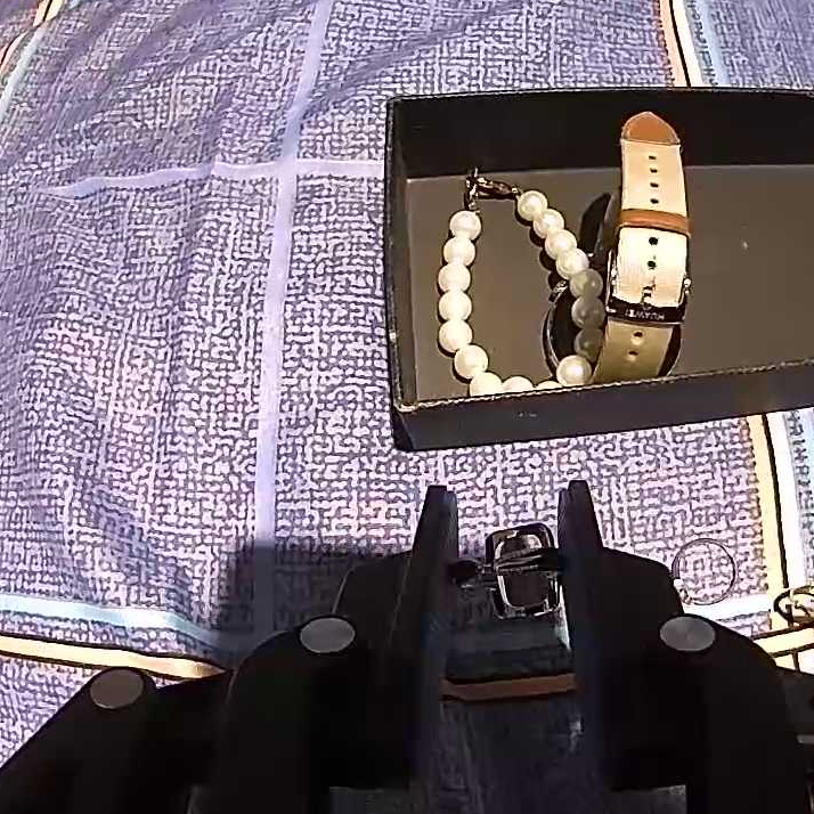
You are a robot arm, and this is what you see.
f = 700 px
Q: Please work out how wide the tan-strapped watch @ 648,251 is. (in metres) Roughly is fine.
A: 0.02 metres.
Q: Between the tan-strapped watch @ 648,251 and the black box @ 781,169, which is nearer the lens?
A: The tan-strapped watch.
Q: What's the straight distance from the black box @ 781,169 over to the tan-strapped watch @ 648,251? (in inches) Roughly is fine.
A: 5 inches.
